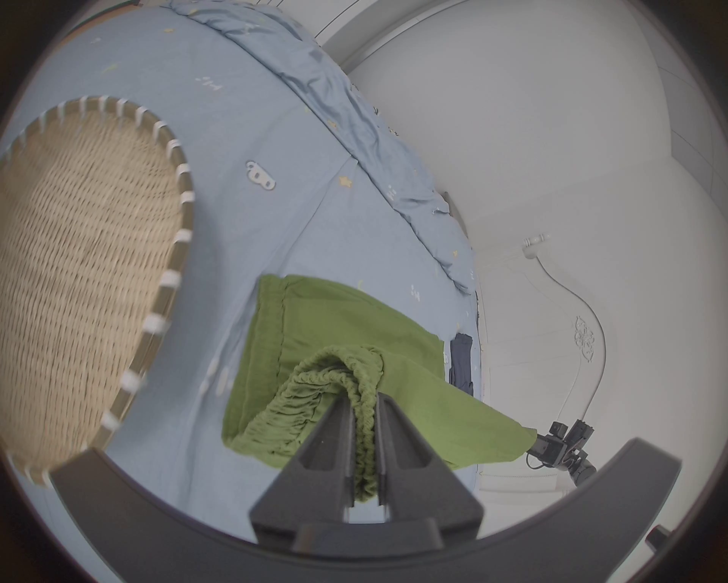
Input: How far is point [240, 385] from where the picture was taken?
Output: 15.0 cm
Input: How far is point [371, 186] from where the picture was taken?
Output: 46.1 cm
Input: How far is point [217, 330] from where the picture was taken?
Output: 15.7 cm
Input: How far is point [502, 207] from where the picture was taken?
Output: 138.5 cm
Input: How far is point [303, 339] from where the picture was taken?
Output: 20.4 cm
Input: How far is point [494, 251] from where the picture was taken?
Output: 121.1 cm
